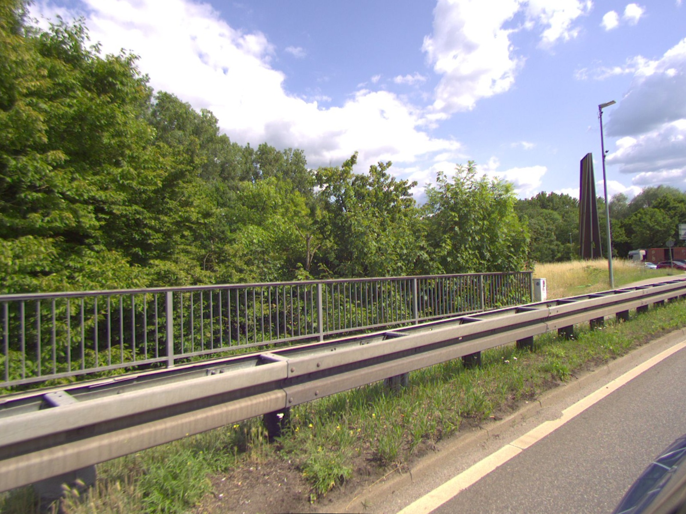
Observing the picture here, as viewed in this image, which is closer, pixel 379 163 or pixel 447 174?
pixel 447 174

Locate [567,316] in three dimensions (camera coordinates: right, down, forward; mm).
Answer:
(3022, 770, 5885)

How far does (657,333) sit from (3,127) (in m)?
10.3

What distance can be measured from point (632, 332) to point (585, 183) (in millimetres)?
46270

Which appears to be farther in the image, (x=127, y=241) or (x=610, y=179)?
(x=610, y=179)

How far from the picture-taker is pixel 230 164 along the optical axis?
2967 inches

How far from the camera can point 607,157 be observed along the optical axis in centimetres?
2018

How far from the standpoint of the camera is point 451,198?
1062 cm

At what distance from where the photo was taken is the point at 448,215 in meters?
10.6

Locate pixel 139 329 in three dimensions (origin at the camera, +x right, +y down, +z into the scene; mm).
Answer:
(-4476, 1522, 9165)

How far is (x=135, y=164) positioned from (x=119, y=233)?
213cm

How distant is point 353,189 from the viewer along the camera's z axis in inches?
629

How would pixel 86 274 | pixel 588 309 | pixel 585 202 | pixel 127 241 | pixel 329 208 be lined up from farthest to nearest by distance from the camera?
pixel 585 202 → pixel 329 208 → pixel 127 241 → pixel 86 274 → pixel 588 309

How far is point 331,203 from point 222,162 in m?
63.5

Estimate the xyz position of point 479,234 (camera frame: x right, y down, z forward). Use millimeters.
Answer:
(3333, -535, 10520)

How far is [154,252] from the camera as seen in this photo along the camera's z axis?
10283mm

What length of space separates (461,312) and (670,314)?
424cm

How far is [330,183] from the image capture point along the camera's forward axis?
14991mm

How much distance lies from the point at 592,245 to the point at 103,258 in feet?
159

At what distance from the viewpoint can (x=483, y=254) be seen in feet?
37.0

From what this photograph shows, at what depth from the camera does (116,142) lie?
8.83 meters

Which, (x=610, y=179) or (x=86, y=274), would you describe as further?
(x=610, y=179)

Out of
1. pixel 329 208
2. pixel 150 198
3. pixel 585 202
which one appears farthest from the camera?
pixel 585 202
